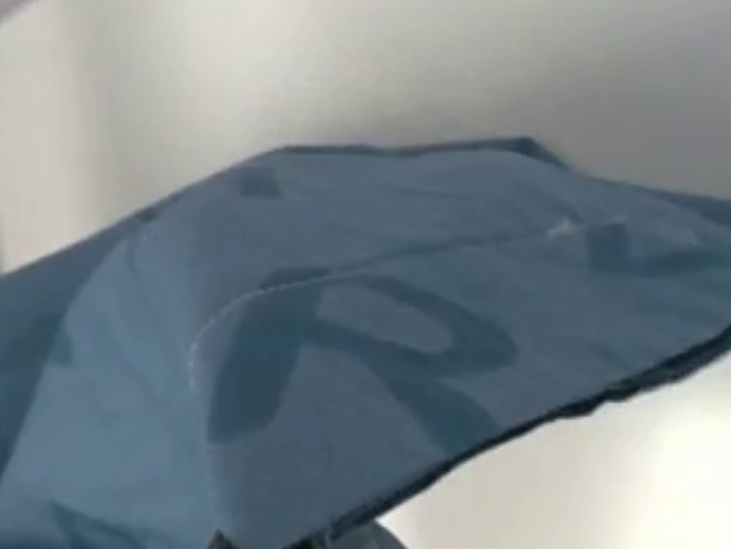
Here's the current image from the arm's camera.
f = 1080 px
[request] Guess how far the spot at pixel (177,9) is from the lens. Round it.
[reply] 26 inches
[request] Could you check which is nearer to the camera, the spot at pixel (453,144) or the spot at pixel (224,147)?
[reply] the spot at pixel (453,144)
[request] Distance of the spot at pixel (478,528) from the lens? Round it.
[reply] 21 inches
[request] Tell me the distance from the viewpoint to the spot at pixel (561,464). Round it.
[reply] 19 inches
[request] Determine whether the spot at pixel (321,139) is positioned at a distance of less than 50 inches from the camera.
[reply] yep
[request] Let me know the depth of the spot at pixel (268,100). Round it.
[reply] 24 inches
